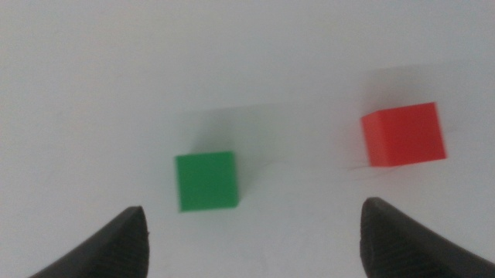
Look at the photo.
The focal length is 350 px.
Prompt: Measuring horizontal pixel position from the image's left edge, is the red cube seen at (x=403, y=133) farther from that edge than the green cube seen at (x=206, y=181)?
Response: yes

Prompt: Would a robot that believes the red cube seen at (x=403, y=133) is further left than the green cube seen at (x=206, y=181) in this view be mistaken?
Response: yes

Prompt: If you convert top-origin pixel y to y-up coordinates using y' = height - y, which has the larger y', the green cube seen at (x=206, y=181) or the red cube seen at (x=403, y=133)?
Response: the red cube

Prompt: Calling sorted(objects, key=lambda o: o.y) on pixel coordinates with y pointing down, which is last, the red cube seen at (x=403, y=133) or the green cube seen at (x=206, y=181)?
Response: the green cube

